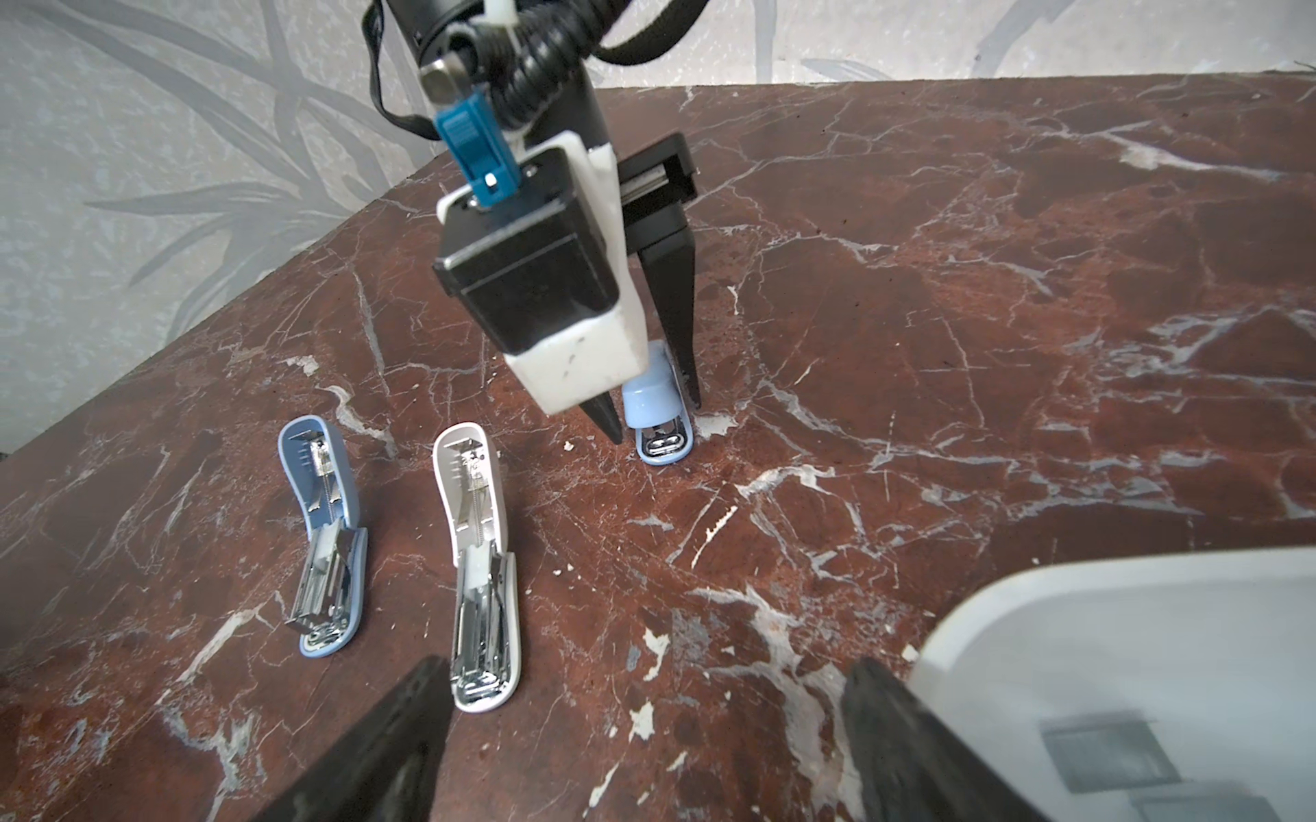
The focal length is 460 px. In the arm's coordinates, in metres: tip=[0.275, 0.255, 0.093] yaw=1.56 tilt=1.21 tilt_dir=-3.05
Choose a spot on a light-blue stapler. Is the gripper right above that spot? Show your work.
Light-blue stapler: pixel (659, 409)
Where the gripper would land: (703, 748)
Gap right in the image ≈ -0.002 m
Gap up in the image ≈ 0.113 m
Image right, in the arm's axes = (cos(yaw), sin(yaw)) = (cos(1.56), sin(1.56)) = (0.011, 1.000)
Image up, in the arm's axes = (-sin(yaw), cos(yaw)) = (-1.000, 0.011)
Move = gap right * image right + gap up * image up = -0.002 * (0.011, 1.000) + 0.113 * (-1.000, 0.011) = (-0.113, -0.001) m
Target = tip + move = (0.275, 0.255) + (-0.113, -0.001) = (0.162, 0.254) m
Length of the move = sqrt((-0.113)^2 + (-0.001)^2) = 0.113 m
Lined up (within 0.02 m)? 0.113 >= 0.02, so no
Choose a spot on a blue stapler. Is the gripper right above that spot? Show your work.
Blue stapler: pixel (324, 542)
Where the gripper would land: (703, 748)
Gap right in the image ≈ -0.179 m
Gap up in the image ≈ 0.087 m
Image right, in the arm's axes = (cos(yaw), sin(yaw)) = (cos(1.56), sin(1.56)) = (0.011, 1.000)
Image up, in the arm's axes = (-sin(yaw), cos(yaw)) = (-1.000, 0.011)
Move = gap right * image right + gap up * image up = -0.179 * (0.011, 1.000) + 0.087 * (-1.000, 0.011) = (-0.089, -0.178) m
Target = tip + move = (0.275, 0.255) + (-0.089, -0.178) = (0.186, 0.077) m
Length of the move = sqrt((-0.089)^2 + (-0.178)^2) = 0.199 m
Lined up (within 0.02 m)? 0.199 >= 0.02, so no
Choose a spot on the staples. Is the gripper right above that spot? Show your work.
Staples: pixel (1104, 754)
Where the gripper would land: (703, 748)
Gap right in the image ≈ 0.112 m
Gap up in the image ≈ -0.007 m
Image right, in the arm's axes = (cos(yaw), sin(yaw)) = (cos(1.56), sin(1.56)) = (0.011, 1.000)
Image up, in the arm's axes = (-sin(yaw), cos(yaw)) = (-1.000, 0.011)
Move = gap right * image right + gap up * image up = 0.112 * (0.011, 1.000) + (-0.007) * (-1.000, 0.011) = (0.008, 0.112) m
Target = tip + move = (0.275, 0.255) + (0.008, 0.112) = (0.283, 0.367) m
Length of the move = sqrt(0.008^2 + 0.112^2) = 0.112 m
Lined up (within 0.02 m)? 0.112 >= 0.02, so no
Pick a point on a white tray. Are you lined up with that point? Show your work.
White tray: pixel (1068, 576)
Where the gripper would land: (703, 748)
Gap right in the image ≈ 0.093 m
Gap up in the image ≈ 0.016 m
Image right, in the arm's axes = (cos(yaw), sin(yaw)) = (cos(1.56), sin(1.56)) = (0.011, 1.000)
Image up, in the arm's axes = (-sin(yaw), cos(yaw)) = (-1.000, 0.011)
Move = gap right * image right + gap up * image up = 0.093 * (0.011, 1.000) + 0.016 * (-1.000, 0.011) = (-0.015, 0.093) m
Target = tip + move = (0.275, 0.255) + (-0.015, 0.093) = (0.260, 0.348) m
Length of the move = sqrt((-0.015)^2 + 0.093^2) = 0.094 m
Lined up (within 0.02 m)? 0.094 >= 0.02, so no
